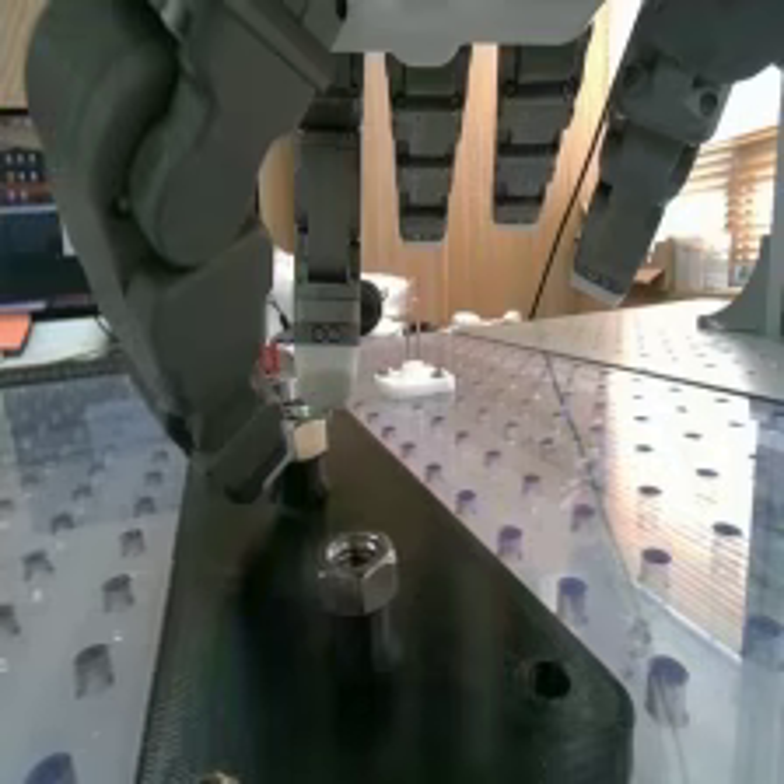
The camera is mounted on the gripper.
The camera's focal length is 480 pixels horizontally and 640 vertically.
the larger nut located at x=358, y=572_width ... 0.5 in.
